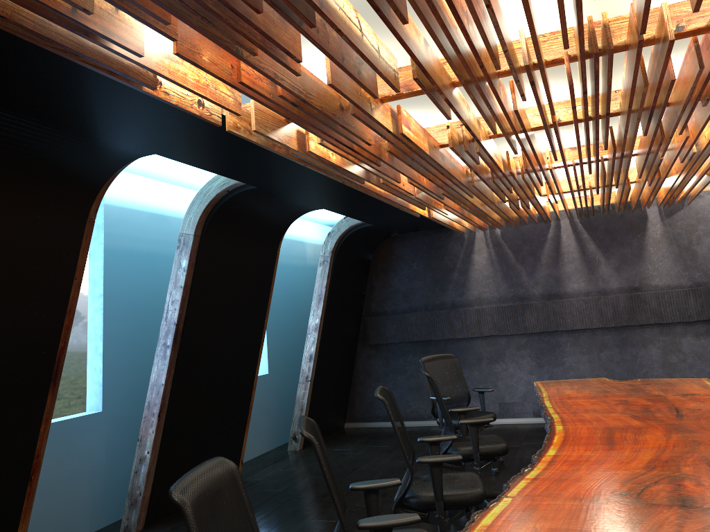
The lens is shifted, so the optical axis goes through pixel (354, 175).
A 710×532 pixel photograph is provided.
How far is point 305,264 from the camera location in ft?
35.4

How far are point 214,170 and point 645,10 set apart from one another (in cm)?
355

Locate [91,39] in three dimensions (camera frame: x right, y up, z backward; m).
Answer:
(-1.08, 0.55, -2.48)

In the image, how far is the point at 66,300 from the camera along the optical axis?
453 cm

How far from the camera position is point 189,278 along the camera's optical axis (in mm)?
5899

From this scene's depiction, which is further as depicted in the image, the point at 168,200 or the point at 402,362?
the point at 402,362

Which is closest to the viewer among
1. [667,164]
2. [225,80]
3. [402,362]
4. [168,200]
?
[225,80]

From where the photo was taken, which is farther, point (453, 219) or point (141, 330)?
point (453, 219)

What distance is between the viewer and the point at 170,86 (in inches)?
128

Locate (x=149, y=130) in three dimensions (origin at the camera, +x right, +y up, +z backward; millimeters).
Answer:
(-1351, 291, -3995)

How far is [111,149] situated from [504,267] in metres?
6.88

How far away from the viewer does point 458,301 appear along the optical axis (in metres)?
9.75

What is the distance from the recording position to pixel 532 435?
817cm

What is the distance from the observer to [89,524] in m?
5.65

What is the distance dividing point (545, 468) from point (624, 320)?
6.13 meters

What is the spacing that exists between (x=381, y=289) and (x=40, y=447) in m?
6.41

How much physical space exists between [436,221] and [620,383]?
2.96m

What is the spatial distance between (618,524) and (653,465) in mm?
976

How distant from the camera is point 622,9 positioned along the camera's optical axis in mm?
4035

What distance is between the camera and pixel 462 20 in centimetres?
260

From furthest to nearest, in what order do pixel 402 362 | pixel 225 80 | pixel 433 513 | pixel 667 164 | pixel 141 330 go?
pixel 402 362 → pixel 141 330 → pixel 667 164 → pixel 433 513 → pixel 225 80

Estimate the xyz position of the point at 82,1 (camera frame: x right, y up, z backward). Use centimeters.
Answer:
(-101, 65, -226)
